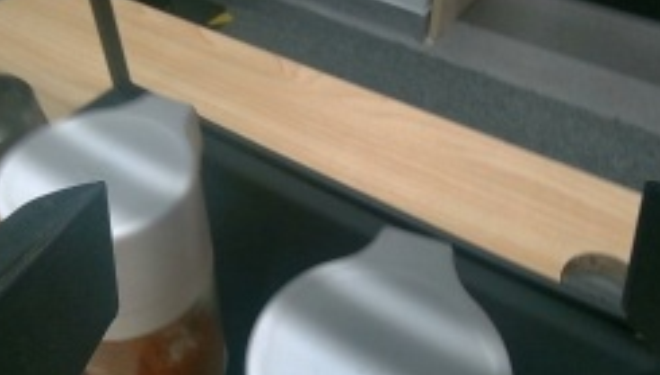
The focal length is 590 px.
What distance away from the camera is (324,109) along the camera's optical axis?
17.53 inches

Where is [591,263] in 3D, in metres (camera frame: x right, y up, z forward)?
(0.150, -0.043, 0.340)

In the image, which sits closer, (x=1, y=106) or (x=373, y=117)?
(x=1, y=106)

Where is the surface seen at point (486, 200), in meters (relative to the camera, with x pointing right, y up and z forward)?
(0.100, -0.008, 0.379)

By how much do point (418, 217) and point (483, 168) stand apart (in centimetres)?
6.9

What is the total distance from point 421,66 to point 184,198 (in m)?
1.523

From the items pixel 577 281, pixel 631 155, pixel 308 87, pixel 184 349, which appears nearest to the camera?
pixel 184 349

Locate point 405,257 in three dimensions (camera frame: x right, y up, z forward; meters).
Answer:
(0.041, -0.038, 0.323)

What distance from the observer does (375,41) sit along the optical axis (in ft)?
5.651

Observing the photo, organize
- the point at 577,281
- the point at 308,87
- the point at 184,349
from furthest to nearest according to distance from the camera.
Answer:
the point at 308,87, the point at 577,281, the point at 184,349

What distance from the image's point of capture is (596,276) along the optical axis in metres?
0.331

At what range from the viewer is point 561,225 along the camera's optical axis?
0.365 metres

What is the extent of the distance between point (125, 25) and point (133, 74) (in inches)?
3.22

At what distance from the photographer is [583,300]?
1.025ft

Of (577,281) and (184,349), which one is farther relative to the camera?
(577,281)

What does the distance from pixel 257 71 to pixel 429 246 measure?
22.8 cm

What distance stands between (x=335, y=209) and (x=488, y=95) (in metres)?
1.275

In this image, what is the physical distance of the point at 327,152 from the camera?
40.9cm

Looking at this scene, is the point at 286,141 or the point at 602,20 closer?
the point at 286,141

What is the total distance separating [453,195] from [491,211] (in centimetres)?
2.6

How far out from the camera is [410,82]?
5.191 feet

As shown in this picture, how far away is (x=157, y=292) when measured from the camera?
0.196 m

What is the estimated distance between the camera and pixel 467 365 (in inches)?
5.83
